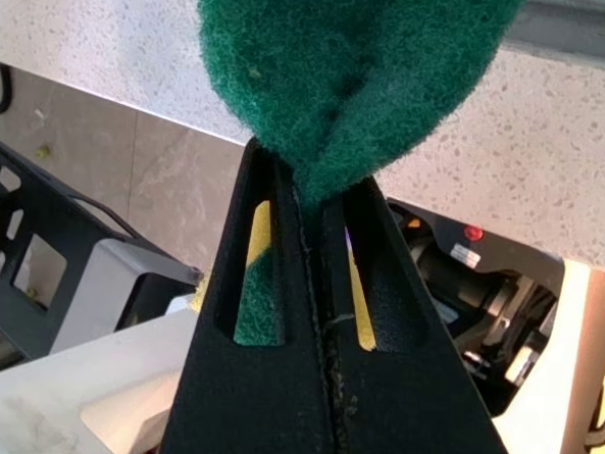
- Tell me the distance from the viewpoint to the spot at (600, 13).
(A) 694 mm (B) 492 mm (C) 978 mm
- B
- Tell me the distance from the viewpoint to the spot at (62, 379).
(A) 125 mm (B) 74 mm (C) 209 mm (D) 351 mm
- D
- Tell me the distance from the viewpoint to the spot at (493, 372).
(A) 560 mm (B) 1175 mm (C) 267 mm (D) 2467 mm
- B
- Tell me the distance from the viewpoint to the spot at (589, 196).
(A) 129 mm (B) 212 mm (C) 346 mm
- C
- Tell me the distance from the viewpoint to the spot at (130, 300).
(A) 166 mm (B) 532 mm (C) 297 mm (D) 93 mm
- B
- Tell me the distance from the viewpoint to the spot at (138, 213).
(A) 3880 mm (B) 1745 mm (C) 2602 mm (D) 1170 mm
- B
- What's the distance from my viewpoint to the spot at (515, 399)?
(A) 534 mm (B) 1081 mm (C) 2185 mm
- B
